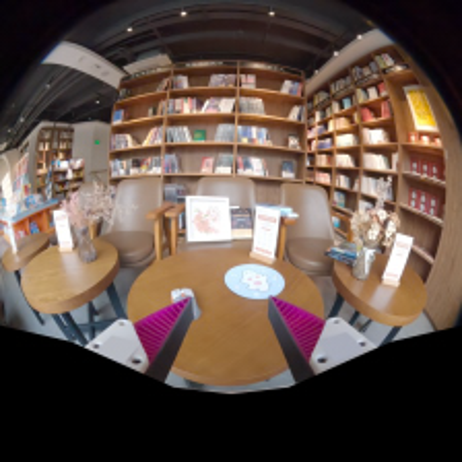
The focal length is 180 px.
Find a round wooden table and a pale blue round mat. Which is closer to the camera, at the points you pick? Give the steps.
Round wooden table: pixel (217, 310), depth: about 43.9 cm
Pale blue round mat: pixel (254, 281), depth: about 57.1 cm
Comparison: 43.9 < 57.1
Answer: round wooden table
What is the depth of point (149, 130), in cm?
202.1
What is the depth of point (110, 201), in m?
0.563
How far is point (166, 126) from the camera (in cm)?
181.7
